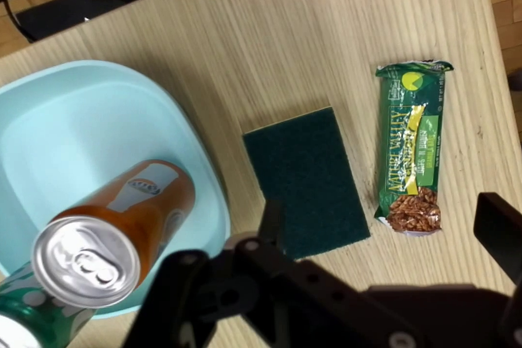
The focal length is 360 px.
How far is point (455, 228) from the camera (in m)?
0.305
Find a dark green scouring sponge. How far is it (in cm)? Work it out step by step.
Position in the image: (296, 148)
Edges: (286, 120), (328, 250)
Size in the image = sqrt((328 - 286)^2 + (250 - 120)^2) = 137 px
True size ≈ 11.0 cm
Depth = focal length * true size / size in the image = 360 * 11.0 / 137 = 28.9 cm
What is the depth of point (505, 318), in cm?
7.4
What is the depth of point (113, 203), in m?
0.193
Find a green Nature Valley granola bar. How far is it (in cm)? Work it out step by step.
Position in the image: (413, 79)
Edges: (413, 235), (414, 61)
Size in the image = sqrt((414 - 413)^2 + (235 - 61)^2) = 174 px
True size ≈ 13.1 cm
Depth = focal length * true size / size in the image = 360 * 13.1 / 174 = 27.1 cm
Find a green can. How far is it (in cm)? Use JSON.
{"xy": [40, 322], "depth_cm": 20.1}
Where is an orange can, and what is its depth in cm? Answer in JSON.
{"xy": [101, 242], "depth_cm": 18.3}
